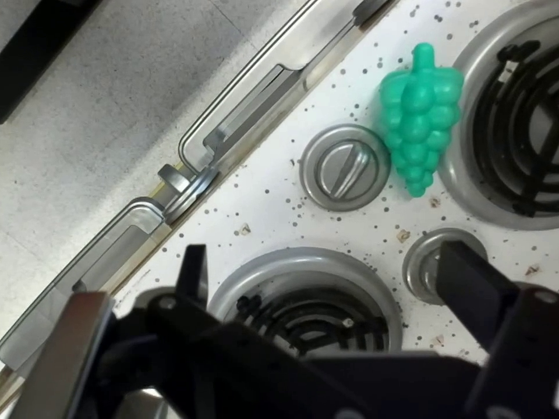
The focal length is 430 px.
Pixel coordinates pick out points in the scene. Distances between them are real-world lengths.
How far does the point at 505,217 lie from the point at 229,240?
166mm

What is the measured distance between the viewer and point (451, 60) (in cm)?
24.0

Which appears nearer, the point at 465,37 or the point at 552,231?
the point at 465,37

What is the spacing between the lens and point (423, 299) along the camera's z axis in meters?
0.289

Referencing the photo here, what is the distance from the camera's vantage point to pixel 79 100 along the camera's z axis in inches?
30.53

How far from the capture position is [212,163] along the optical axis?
0.378m

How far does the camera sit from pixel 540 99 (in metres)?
0.233

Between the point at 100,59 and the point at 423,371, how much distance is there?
2.676 ft

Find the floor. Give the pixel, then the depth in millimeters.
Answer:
(169,63), 770 millimeters

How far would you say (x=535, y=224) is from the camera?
26.7 cm

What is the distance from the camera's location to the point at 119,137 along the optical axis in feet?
2.633

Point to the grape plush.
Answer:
(417, 119)

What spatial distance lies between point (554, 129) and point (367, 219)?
11.0cm

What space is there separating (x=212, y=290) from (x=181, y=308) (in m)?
0.178

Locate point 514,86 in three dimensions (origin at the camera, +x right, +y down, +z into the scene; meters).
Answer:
(0.121, -0.064, 0.229)

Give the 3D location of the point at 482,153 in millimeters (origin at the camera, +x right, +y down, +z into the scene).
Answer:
(109, -30, 240)

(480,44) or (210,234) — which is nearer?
(480,44)

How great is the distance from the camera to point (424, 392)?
83 mm

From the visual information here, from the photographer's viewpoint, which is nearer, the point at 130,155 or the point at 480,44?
the point at 480,44
